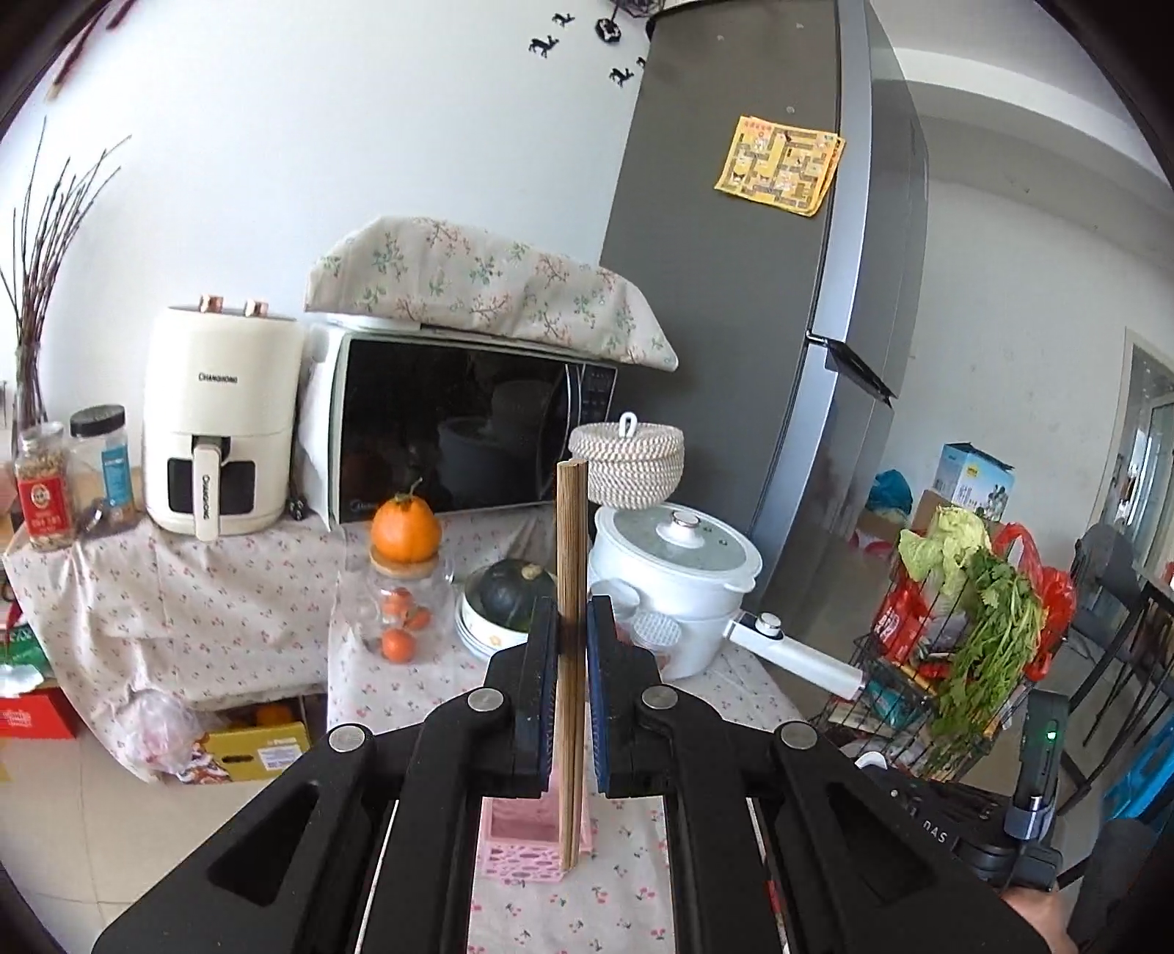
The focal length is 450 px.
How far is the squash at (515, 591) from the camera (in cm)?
57.4
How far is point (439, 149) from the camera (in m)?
0.66
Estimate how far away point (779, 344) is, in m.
0.70
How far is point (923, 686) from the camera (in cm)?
45.9
